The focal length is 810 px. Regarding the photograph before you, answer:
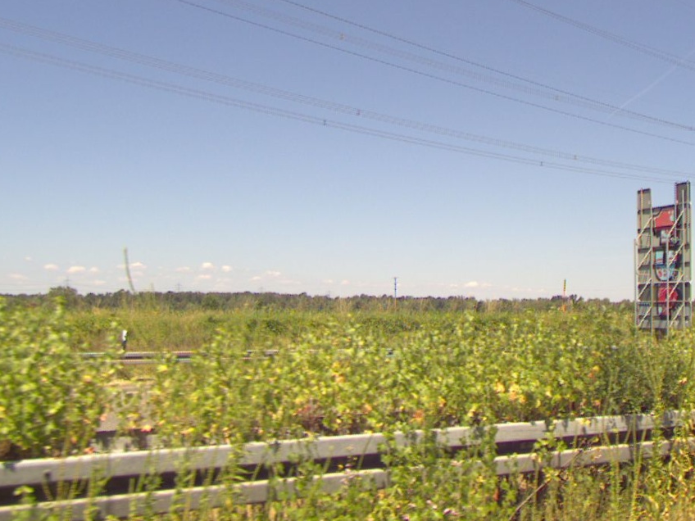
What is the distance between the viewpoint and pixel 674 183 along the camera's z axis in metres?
34.2

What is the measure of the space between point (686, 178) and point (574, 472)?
32369 millimetres

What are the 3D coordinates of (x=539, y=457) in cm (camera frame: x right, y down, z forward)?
(118, 116, 483)

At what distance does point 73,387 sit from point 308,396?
1.27 m

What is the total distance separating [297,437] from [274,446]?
0.98 feet

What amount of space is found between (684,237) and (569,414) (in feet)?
103

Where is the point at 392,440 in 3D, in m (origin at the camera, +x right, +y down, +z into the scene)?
(0.26, 0.96, 4.43)

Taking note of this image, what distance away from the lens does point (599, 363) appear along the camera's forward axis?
205 inches

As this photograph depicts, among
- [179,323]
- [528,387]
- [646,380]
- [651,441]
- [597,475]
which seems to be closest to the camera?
[597,475]

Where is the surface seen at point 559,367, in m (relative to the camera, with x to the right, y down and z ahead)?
(1.38, 0.67, 5.15)

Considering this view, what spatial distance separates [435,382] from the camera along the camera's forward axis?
167 inches

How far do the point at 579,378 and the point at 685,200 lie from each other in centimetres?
3166

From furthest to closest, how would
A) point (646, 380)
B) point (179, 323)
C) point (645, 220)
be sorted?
point (645, 220), point (179, 323), point (646, 380)

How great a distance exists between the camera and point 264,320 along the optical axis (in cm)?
2818

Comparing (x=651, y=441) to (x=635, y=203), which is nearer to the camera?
(x=651, y=441)

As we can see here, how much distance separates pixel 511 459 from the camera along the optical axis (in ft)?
14.7

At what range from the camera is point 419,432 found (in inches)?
178

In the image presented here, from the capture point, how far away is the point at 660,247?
3326cm

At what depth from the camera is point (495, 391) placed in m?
4.77

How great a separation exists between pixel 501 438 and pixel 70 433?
2.42 meters

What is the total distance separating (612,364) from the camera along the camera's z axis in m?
5.16

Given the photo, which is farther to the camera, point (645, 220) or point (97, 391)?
point (645, 220)

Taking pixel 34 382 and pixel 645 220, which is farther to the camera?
pixel 645 220
